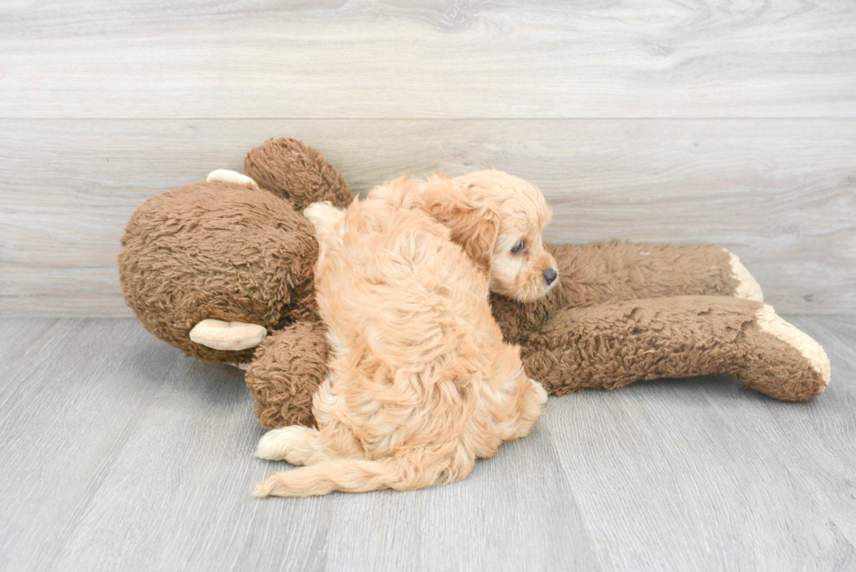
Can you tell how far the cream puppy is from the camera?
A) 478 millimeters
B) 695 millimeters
B
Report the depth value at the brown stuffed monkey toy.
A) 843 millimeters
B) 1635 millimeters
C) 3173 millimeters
A
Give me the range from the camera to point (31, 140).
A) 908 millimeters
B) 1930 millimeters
A
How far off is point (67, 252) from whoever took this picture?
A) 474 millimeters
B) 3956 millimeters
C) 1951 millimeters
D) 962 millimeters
D
